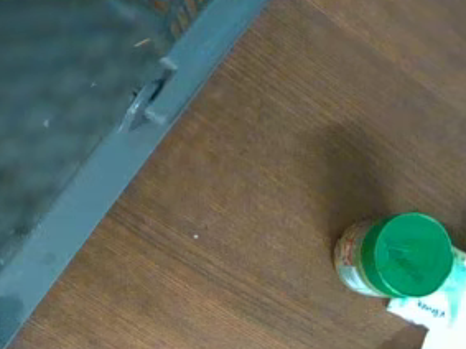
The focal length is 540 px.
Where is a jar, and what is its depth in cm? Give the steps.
Location: (392, 255)
Opposite edges: (335, 255), (453, 255)
Span in pixels = 453 − 335 = 118 px
Real span ≈ 9.5 cm
Depth = focal length × real span ÷ span in pixels = 540 × 9.5 ÷ 118 = 43.5 cm
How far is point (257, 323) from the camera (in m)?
0.470
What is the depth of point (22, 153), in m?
0.418
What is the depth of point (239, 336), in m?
0.467
